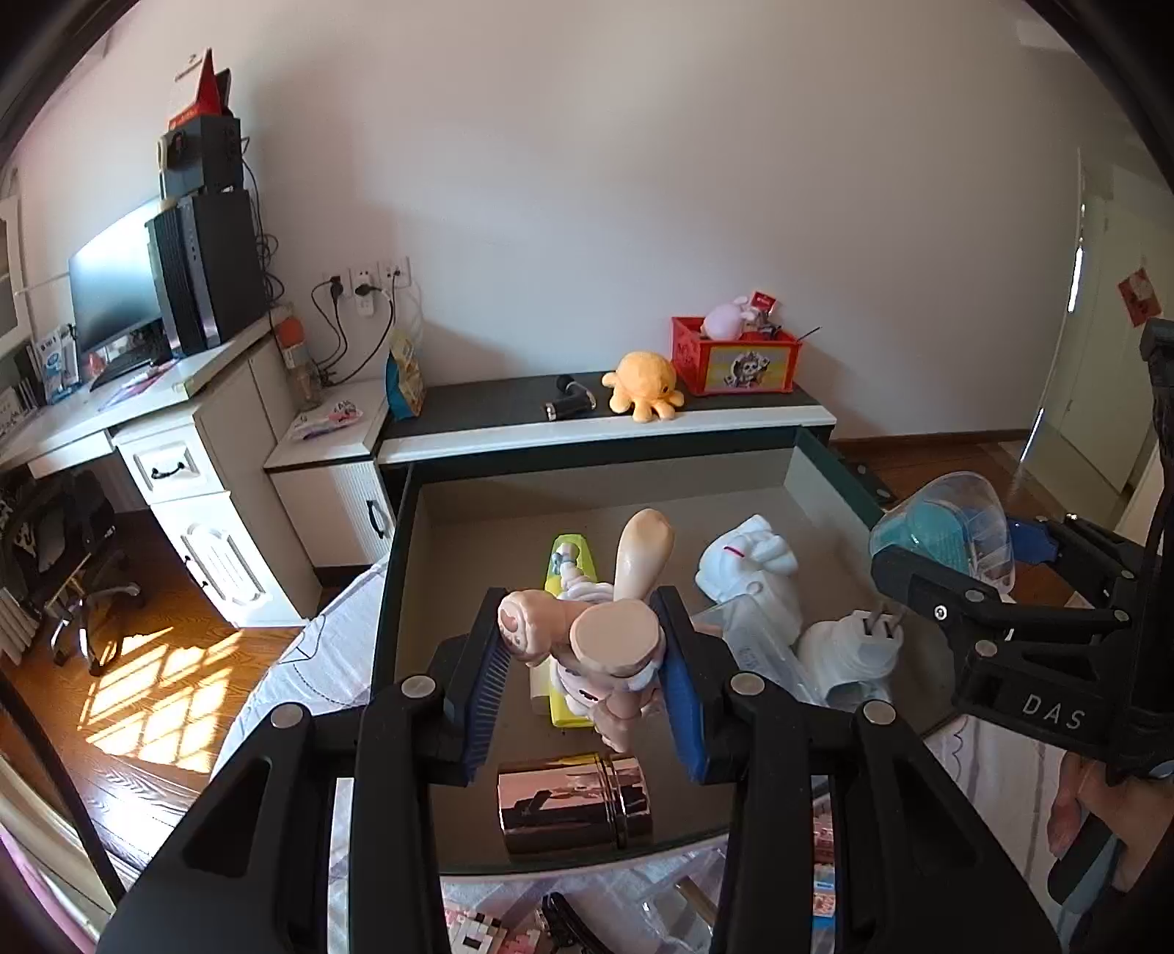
Operator: If this photo were cut into a left photo and a right photo, which one, left or right, would the white plug adapter mostly be missing from?
Robot: left
Operator: With one ping from a sonar on the camera, would it pick up the echo off the orange plush octopus before the one off the white plug adapter?
Robot: no
Operator: If a second camera were placed far out along the first camera's view direction, facing back at it, which object would it see as closer, the orange plush octopus or the white plug adapter?
Robot: the orange plush octopus
